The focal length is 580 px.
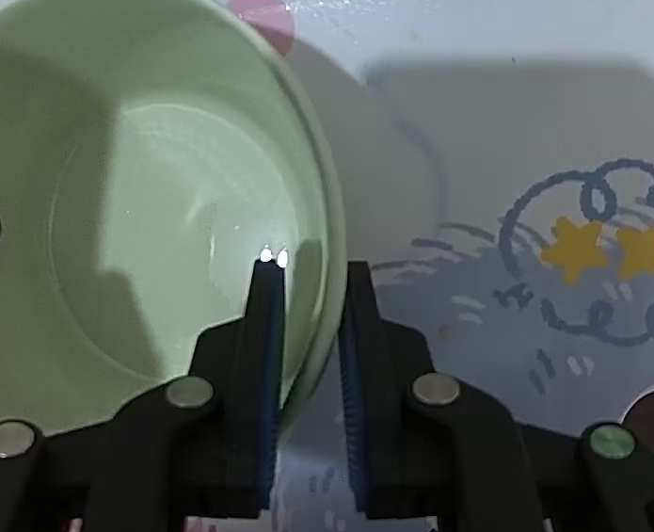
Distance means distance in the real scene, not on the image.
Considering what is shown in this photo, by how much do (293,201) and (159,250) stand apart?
40mm

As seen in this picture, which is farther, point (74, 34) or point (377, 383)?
point (74, 34)

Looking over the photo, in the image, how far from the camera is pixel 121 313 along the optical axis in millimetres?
159

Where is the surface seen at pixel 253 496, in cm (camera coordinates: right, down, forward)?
(-0.9, 3.1, 7.2)

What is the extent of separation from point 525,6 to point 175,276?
0.399 ft

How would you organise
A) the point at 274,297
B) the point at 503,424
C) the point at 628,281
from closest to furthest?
the point at 503,424 → the point at 274,297 → the point at 628,281

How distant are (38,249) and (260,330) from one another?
0.310 feet

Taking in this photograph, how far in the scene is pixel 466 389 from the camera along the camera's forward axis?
0.083 metres

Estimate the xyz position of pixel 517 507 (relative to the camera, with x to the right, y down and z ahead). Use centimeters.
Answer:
(2.2, 3.0, 6.2)

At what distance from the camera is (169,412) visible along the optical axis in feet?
0.254

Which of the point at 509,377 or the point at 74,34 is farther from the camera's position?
the point at 509,377

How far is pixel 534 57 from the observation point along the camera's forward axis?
14.1 centimetres

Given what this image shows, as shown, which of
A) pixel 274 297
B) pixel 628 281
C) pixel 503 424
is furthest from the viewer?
pixel 628 281

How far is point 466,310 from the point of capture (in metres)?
0.151

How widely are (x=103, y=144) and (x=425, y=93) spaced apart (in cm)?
9.1

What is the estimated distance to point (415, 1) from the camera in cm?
14.5

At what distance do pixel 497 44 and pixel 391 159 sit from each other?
0.140 feet

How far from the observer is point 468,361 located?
0.152 m

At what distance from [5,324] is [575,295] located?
0.153 metres

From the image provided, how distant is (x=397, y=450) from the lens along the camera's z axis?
7.7cm

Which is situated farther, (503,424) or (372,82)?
(372,82)

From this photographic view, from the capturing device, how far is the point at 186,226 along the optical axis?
0.154 m

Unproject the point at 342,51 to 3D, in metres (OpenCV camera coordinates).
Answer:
(0.004, -0.058, 0.150)
